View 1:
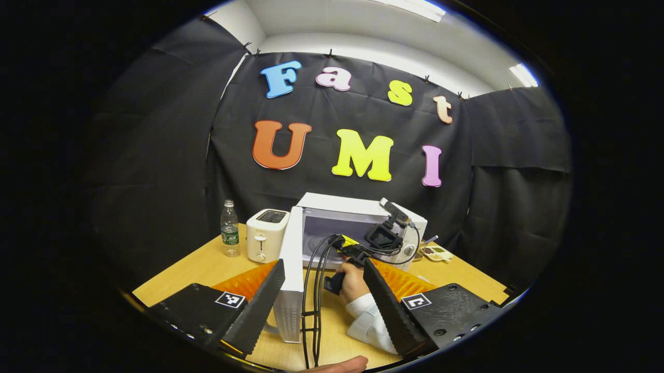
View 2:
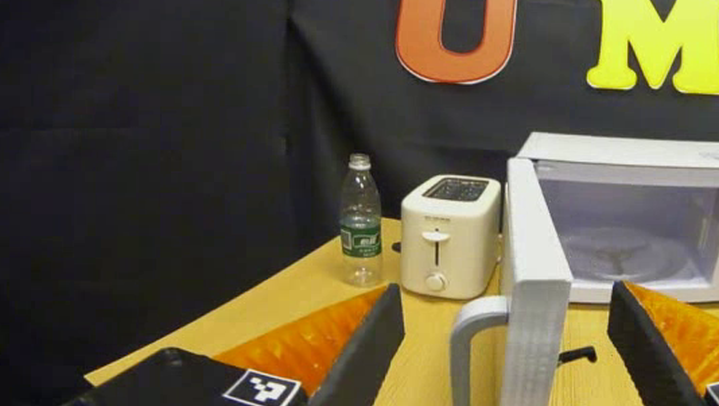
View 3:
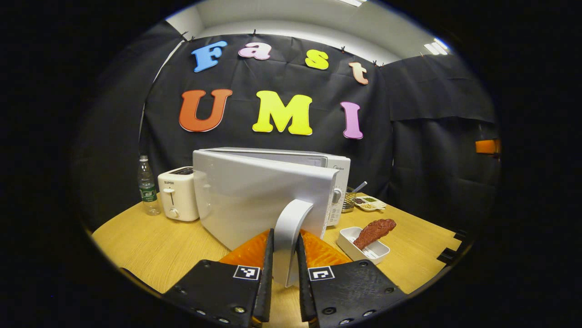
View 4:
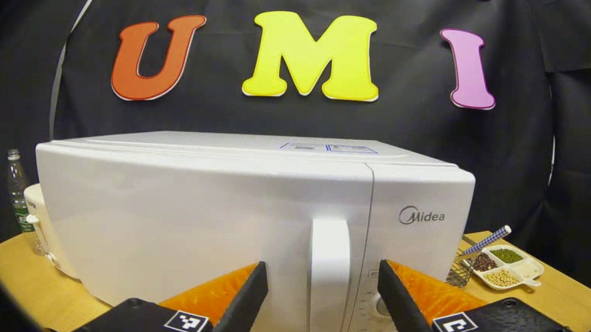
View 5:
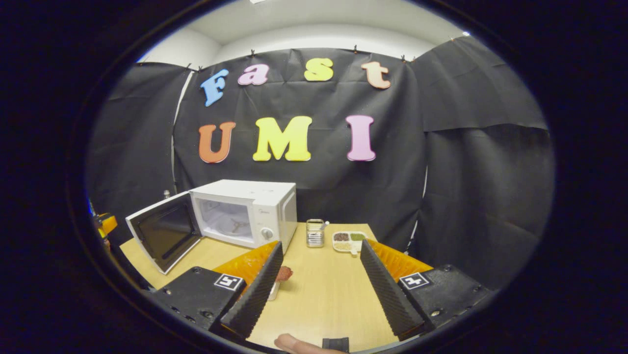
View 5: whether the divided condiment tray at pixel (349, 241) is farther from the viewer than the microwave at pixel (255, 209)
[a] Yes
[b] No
a

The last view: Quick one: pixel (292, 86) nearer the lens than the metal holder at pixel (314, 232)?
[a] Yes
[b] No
b

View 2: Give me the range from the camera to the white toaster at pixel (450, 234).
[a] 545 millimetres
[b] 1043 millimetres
a

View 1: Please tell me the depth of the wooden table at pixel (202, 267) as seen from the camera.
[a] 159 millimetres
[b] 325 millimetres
b

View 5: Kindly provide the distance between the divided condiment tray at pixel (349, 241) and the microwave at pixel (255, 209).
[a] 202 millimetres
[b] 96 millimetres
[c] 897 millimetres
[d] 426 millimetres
d

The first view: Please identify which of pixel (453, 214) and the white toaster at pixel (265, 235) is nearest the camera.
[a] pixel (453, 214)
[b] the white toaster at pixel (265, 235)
b

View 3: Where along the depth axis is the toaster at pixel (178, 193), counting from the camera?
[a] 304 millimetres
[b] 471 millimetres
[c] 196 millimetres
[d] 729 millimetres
a

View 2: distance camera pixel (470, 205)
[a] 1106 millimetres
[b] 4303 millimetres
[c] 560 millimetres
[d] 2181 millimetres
c

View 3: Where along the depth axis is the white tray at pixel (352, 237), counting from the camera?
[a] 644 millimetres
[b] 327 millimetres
b

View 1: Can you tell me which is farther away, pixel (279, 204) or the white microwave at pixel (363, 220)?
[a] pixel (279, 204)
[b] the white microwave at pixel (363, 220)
a

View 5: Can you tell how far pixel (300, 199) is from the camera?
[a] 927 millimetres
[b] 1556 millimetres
a

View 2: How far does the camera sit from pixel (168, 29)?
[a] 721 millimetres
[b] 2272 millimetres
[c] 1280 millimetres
a

